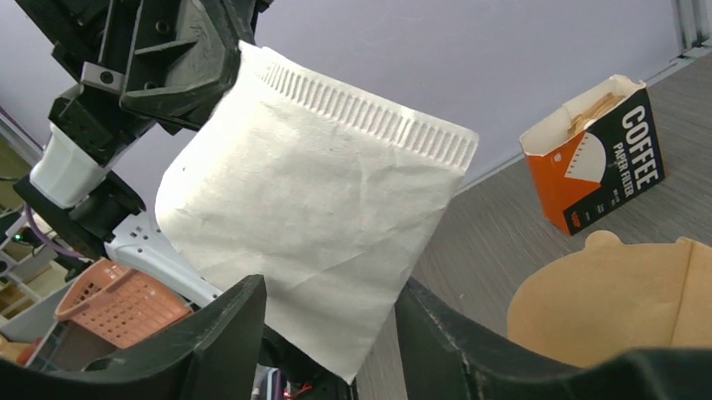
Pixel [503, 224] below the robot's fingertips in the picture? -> no
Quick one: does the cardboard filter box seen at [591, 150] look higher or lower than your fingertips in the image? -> higher
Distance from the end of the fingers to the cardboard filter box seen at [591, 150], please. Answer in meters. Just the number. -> 0.447
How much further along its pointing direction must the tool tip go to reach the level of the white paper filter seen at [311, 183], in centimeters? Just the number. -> 1.6
